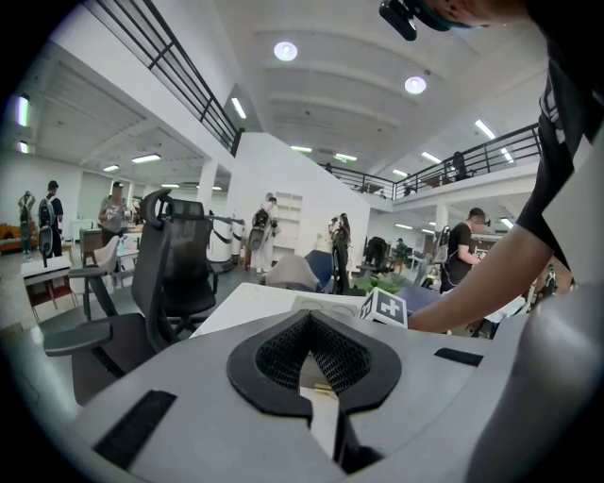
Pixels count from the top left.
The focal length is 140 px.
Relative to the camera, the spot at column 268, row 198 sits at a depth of 343 cm.
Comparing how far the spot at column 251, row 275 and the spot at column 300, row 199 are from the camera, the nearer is the spot at column 251, row 275.
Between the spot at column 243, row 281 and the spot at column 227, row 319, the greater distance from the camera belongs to the spot at column 243, row 281.
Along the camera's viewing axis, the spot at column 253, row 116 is 403 cm out.
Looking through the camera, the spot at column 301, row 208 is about 353 cm away.
